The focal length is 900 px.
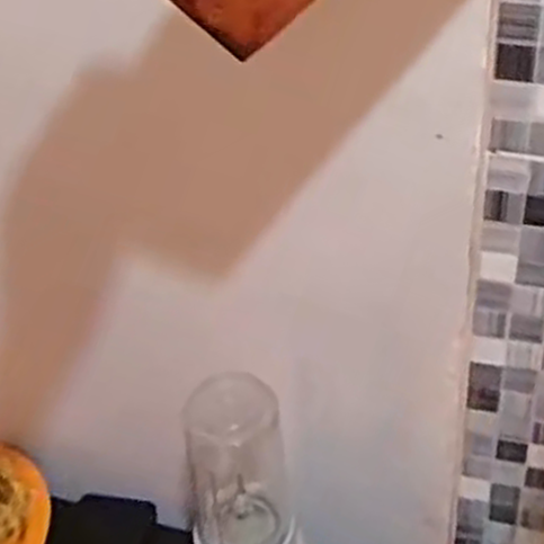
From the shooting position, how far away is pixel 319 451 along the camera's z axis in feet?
2.442

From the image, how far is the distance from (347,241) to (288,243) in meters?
0.042

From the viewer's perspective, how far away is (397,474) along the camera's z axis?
0.752m

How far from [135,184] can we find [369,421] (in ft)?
0.878

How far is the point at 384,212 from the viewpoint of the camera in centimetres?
60.3

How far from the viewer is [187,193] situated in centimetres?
62.9

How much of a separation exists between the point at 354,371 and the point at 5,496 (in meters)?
0.349

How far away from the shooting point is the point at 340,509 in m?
0.770

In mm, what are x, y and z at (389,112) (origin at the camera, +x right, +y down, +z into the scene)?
(74, -101, 553)

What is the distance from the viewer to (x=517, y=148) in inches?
20.68

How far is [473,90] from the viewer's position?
0.523 m

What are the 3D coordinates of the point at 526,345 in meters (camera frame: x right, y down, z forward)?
(0.177, 0.050, 0.622)

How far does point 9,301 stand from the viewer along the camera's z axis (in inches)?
29.97

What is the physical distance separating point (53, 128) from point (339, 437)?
0.328m

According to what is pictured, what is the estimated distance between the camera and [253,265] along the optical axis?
0.657 m

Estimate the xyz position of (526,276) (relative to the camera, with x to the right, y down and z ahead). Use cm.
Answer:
(16.8, 0.3, 58.4)

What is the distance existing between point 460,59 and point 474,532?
422 millimetres

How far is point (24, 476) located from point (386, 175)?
46.7cm
